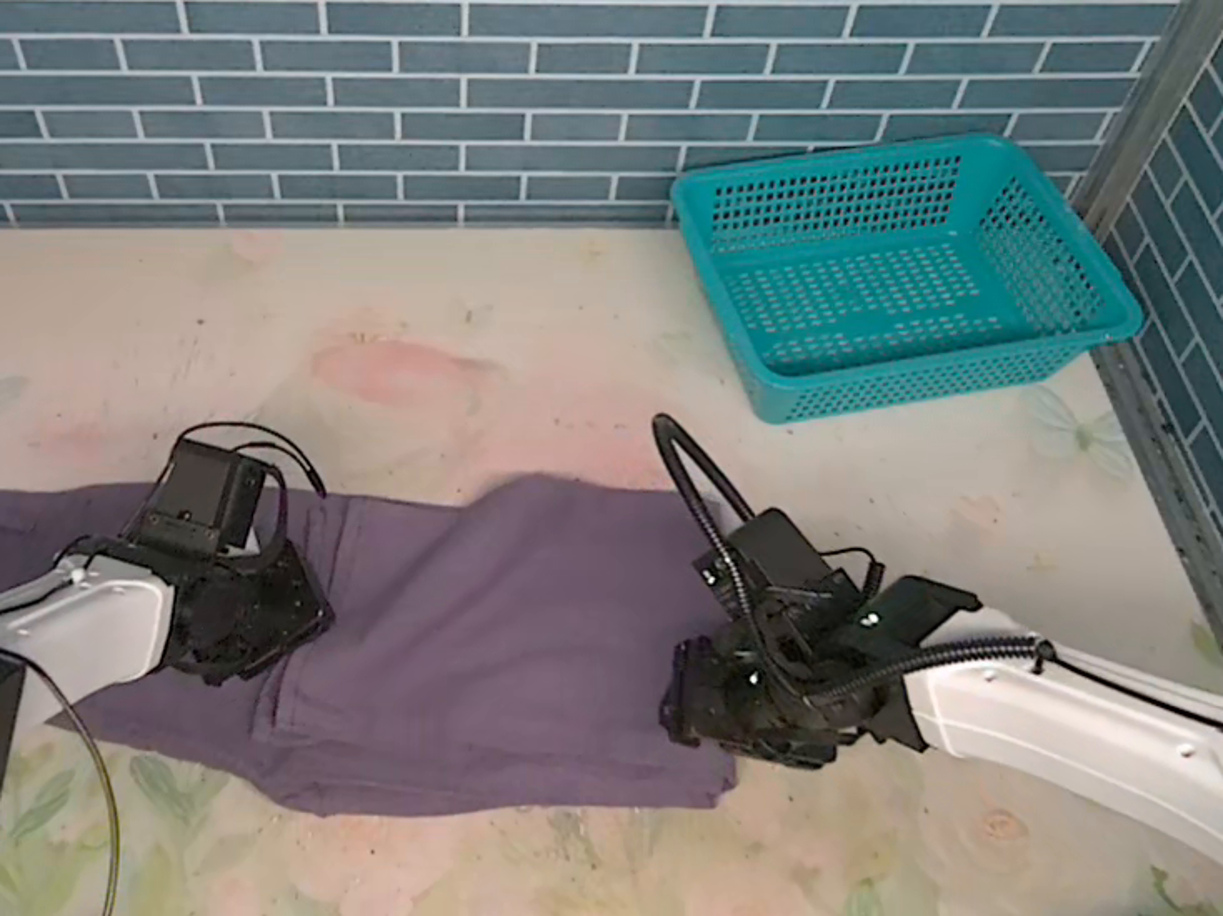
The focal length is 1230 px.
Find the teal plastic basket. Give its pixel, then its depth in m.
(852, 278), 1.199 m
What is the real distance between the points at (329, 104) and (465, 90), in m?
0.130
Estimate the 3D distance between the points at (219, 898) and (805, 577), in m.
0.454
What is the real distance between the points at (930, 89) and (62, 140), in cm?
82.8
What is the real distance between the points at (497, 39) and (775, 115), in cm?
28.3
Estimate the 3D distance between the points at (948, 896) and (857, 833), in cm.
6.9
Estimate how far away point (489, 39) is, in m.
1.097
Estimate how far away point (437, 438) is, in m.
1.080
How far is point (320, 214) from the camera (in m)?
1.264
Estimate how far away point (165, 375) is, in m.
1.117
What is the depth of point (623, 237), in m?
1.247
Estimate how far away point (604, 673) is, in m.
0.908
